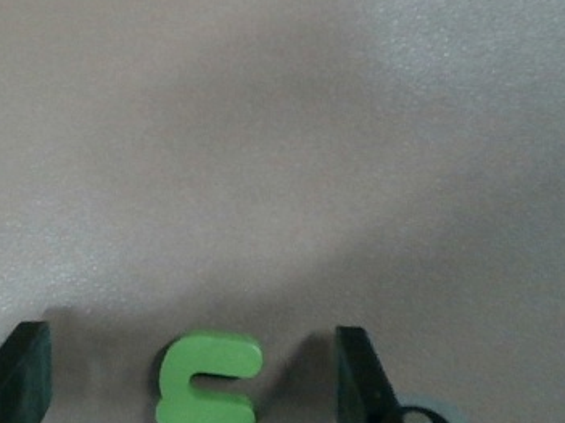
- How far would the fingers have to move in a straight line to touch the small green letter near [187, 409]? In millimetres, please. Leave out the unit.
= 15
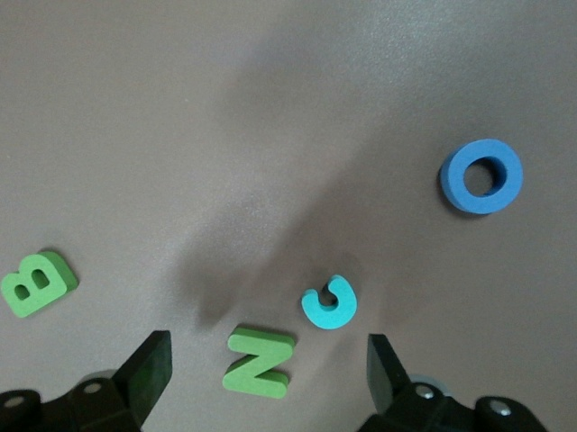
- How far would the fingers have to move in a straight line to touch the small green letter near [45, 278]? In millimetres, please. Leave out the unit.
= 117
